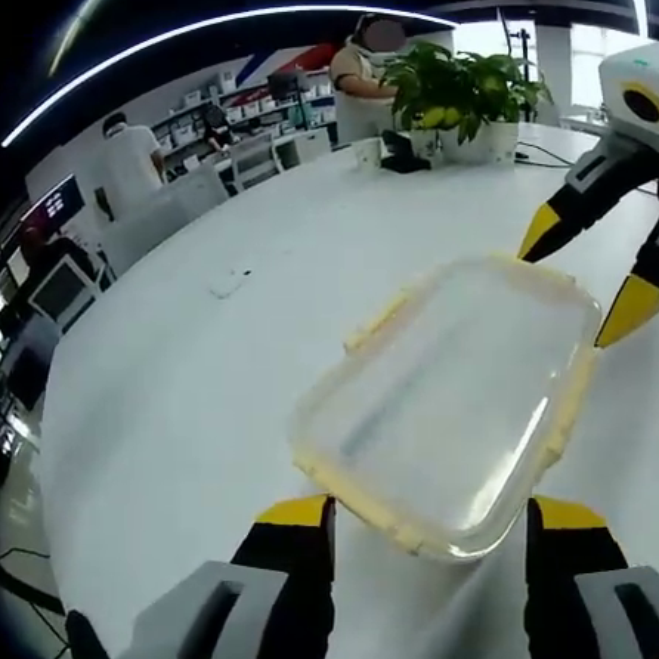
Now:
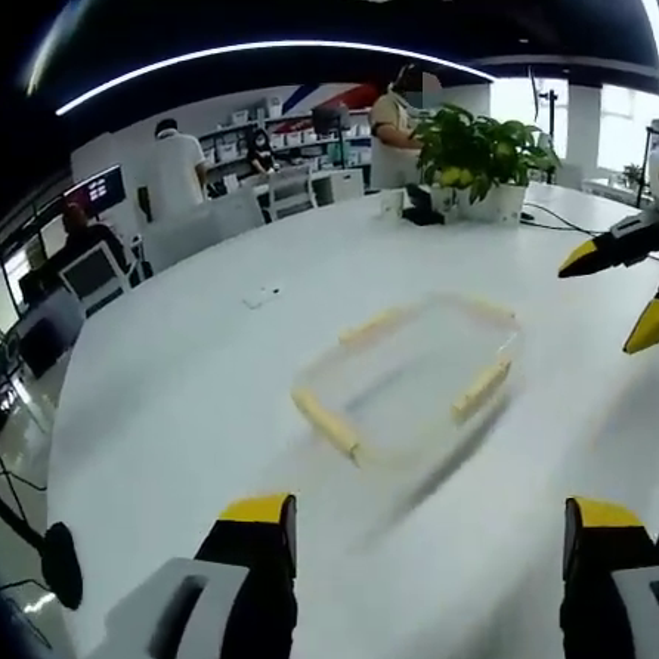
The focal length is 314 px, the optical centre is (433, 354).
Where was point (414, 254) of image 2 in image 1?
[405, 206]
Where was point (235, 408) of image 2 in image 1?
[222, 443]
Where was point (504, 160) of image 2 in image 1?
[493, 95]
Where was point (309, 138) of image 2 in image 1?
[267, 105]
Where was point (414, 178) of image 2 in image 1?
[389, 125]
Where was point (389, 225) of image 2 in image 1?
[367, 177]
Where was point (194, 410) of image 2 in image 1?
[174, 450]
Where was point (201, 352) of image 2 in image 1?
[172, 368]
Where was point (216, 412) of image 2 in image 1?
[200, 452]
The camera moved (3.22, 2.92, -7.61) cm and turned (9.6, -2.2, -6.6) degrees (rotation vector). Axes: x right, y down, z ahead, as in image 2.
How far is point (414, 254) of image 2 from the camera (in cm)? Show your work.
In image 1: (405, 206)
Lens distortion: too large to triangulate
Depth by eye ≈ 57.7 cm
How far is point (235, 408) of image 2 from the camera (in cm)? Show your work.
In image 1: (222, 443)
Lens distortion: too large to triangulate
Depth by eye ≈ 27.1 cm
